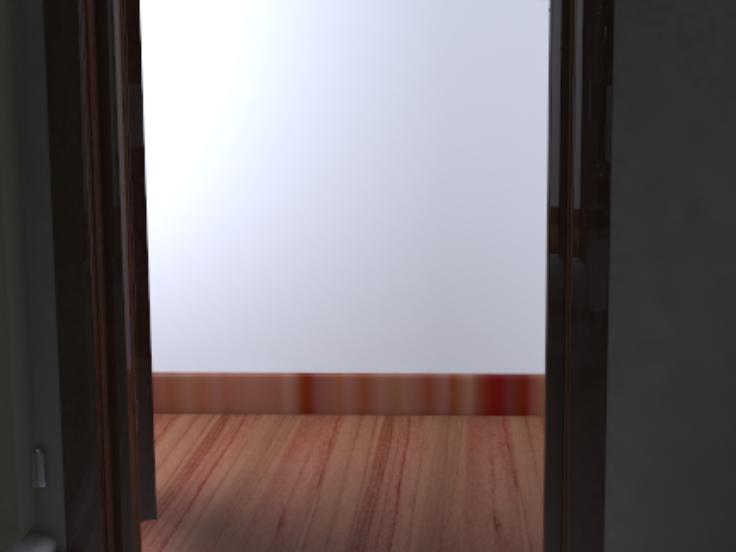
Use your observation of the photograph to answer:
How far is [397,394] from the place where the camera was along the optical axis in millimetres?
3971

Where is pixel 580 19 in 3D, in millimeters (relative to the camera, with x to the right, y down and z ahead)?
(320, -386, 2284)

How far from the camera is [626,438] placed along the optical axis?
7.76ft

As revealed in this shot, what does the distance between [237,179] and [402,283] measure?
507 mm

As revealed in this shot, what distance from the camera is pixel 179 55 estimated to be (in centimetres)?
392

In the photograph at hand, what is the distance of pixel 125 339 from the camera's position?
97.5 inches

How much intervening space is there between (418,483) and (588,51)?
4.32ft

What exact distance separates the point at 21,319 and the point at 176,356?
168 cm

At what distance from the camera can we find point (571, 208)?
233cm

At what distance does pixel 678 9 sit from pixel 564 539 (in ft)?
2.79

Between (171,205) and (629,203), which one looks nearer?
(629,203)

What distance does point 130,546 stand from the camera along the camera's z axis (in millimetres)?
2522

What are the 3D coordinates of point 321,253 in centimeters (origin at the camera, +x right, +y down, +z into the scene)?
(-12, -6, 396)

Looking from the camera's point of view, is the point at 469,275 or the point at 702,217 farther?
the point at 469,275

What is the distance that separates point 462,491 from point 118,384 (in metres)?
1.01

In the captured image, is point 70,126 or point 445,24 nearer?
point 70,126

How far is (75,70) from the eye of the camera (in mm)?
2347

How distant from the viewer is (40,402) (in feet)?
7.95

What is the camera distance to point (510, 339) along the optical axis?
3958 millimetres

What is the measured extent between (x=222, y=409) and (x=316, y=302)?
38 centimetres

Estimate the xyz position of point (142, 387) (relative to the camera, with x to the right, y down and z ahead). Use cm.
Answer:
(-38, 19, 258)
